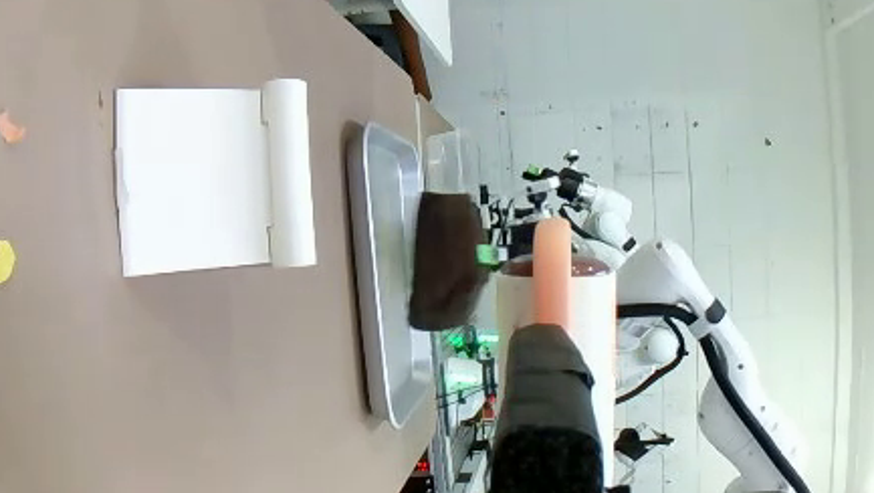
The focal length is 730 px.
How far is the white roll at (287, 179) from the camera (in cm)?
41.8
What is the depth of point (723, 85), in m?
3.704
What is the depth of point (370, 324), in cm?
79.4
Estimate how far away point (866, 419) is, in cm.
341.4
